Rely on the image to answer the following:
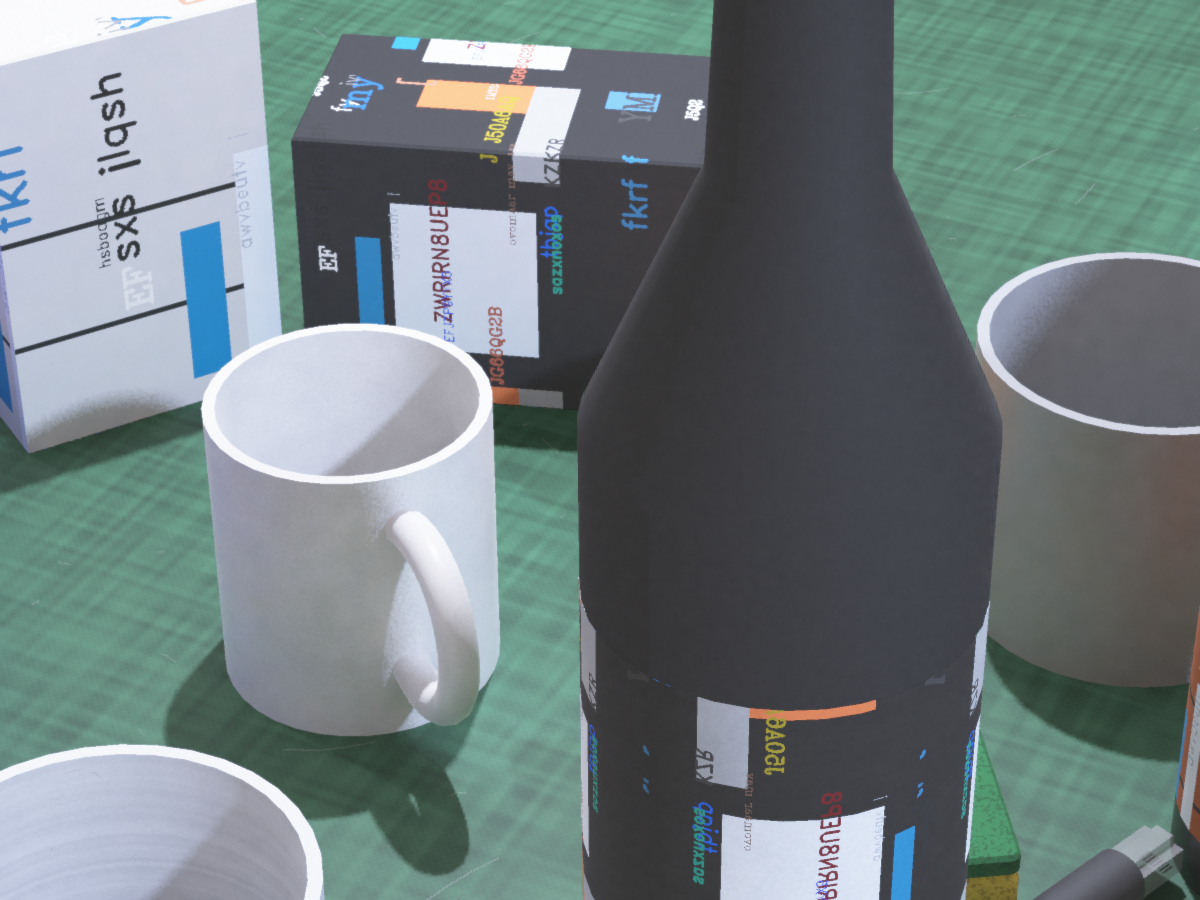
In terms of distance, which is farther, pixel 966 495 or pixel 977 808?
pixel 977 808

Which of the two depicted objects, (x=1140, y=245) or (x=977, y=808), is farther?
(x=1140, y=245)

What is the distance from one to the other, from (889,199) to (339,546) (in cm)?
25.4

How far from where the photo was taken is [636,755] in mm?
557

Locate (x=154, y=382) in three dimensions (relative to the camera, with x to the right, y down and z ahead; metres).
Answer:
(-0.128, -0.019, 0.878)

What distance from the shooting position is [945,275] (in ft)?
3.105

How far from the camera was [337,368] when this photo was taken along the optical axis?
78.3 cm

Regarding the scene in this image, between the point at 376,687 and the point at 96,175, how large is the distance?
0.175 metres

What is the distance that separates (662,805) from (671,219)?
313 millimetres

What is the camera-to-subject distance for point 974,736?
1.874 ft

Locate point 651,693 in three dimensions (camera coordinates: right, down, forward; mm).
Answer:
(9, 43, 545)

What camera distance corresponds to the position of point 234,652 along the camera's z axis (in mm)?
772

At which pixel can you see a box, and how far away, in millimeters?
(494, 196), 848 millimeters

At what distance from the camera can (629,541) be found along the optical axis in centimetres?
53.1

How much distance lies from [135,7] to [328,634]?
0.634ft

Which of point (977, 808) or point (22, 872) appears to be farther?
point (977, 808)

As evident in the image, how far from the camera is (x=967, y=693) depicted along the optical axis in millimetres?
558

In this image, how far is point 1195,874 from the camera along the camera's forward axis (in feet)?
2.340
